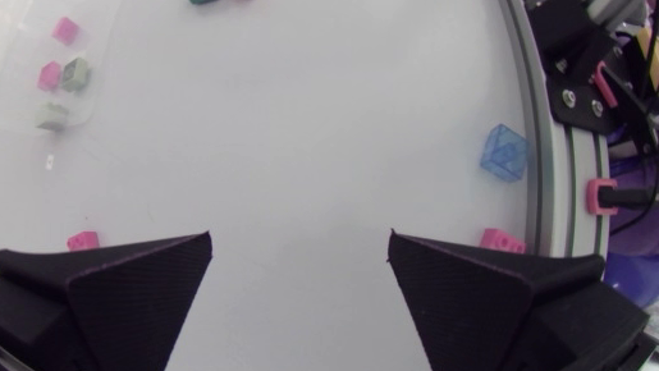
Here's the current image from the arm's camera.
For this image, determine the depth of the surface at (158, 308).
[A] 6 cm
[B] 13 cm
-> A
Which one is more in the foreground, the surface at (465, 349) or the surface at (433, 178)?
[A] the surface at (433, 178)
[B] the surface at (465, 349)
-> B
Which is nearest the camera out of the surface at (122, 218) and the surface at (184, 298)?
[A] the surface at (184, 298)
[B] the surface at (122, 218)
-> A
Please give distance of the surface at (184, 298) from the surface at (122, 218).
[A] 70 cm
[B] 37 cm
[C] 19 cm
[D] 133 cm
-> C
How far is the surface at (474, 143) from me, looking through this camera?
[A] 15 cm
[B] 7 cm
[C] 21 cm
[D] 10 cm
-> C
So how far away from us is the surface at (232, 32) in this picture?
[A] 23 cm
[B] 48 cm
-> A
